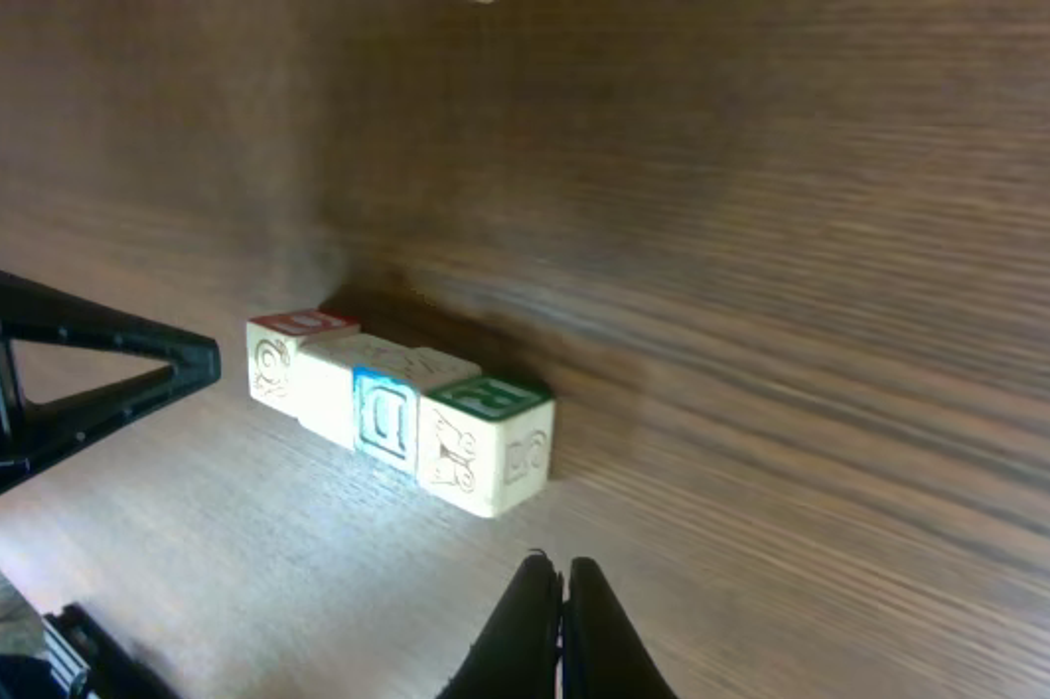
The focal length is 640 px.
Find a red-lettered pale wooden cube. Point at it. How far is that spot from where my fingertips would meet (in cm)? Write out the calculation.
Where the fingertips would meet: at (555, 588), depth ≈ 9.5 cm
Red-lettered pale wooden cube: at (279, 332), depth ≈ 22.3 cm
Forward = object depth - fingertip depth = 22.3 - 9.5 = 12.8 cm
Right of the fingertips ≈ -9.6 cm
Down from the fingertips ≈ -4.2 cm
Distance = √(forward² + right² + down²) = √(12.8² + (-9.6)² + (-4.2)²) = 16.5 cm
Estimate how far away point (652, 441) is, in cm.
18.0
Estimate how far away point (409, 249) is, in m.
0.22
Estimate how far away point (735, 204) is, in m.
0.15
